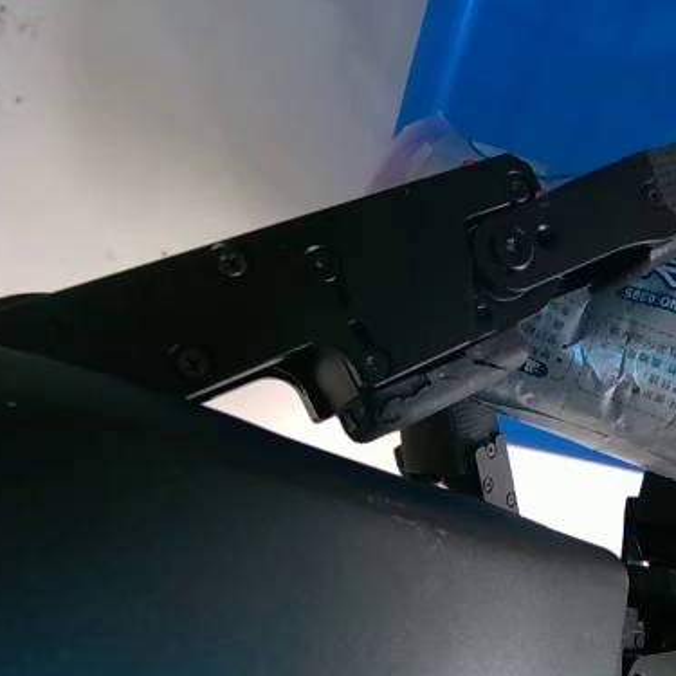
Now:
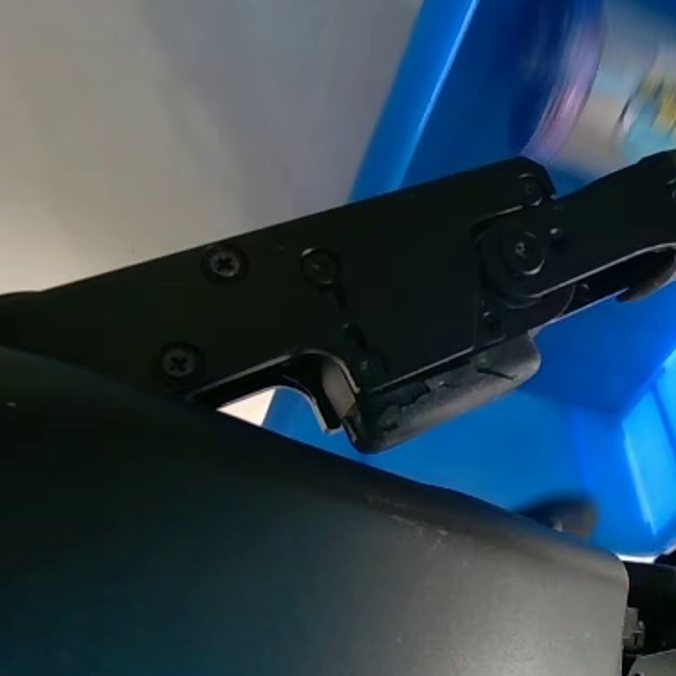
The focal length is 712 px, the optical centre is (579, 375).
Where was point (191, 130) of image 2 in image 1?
[284, 58]
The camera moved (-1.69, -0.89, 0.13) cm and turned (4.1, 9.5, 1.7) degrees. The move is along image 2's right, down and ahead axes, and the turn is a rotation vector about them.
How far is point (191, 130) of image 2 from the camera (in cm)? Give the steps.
Match in image 1: (284, 58)
Lens distortion: small
Corrected for the turn = (284, 58) rotated by (-4.1, -9.5, -1.7) degrees = (136, 104)
Disparity in x = 136 - 191 = -55 px
Pixels from centre = 136 - 579 = -443 px
Depth = (focal length * move right - pixels from centre * move ahead) / disparity = (712 * (-1.69) - (-443) * 0.13) / (-55) = (-1203.28 - (-57.59)) / (-55) = -1145.69 / (-55) = 20.8 cm
